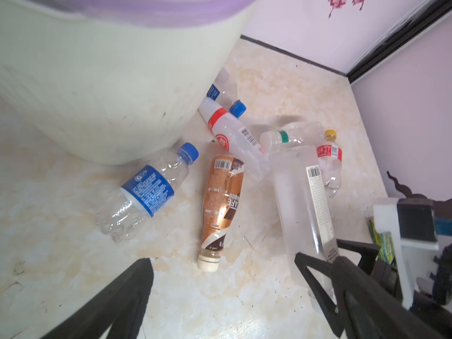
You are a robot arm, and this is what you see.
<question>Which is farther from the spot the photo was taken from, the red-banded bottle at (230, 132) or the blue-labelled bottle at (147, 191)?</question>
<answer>The red-banded bottle is deeper.</answer>
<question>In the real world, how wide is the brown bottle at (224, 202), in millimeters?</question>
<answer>About 51mm across.</answer>
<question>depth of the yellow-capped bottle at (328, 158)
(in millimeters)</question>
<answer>Somewhere near 439mm.</answer>
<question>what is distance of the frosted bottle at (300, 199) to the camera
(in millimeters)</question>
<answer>245mm, roughly.</answer>
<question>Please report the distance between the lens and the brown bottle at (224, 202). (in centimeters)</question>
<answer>29.0cm, roughly.</answer>
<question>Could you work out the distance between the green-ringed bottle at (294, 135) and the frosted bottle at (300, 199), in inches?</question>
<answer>Roughly 7.7in.</answer>
